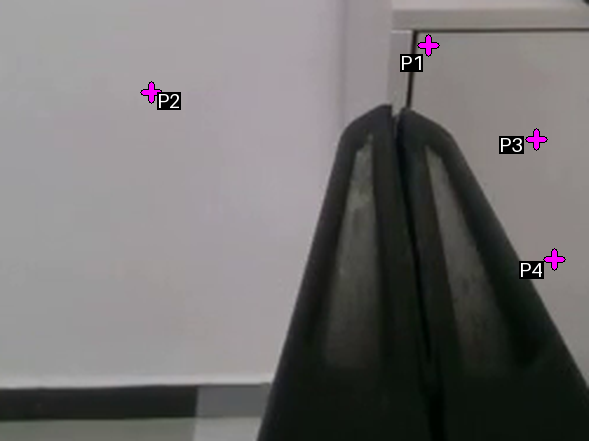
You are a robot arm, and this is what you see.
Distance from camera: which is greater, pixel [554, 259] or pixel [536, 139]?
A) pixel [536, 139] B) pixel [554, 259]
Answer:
B)
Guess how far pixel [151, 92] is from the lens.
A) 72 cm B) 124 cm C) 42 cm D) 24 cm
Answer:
A)
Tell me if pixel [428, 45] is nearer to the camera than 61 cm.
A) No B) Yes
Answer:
B)
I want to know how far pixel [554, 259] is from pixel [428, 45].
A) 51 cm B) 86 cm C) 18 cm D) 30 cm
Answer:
C)
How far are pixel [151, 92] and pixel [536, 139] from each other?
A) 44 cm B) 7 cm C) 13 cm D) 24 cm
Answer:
A)
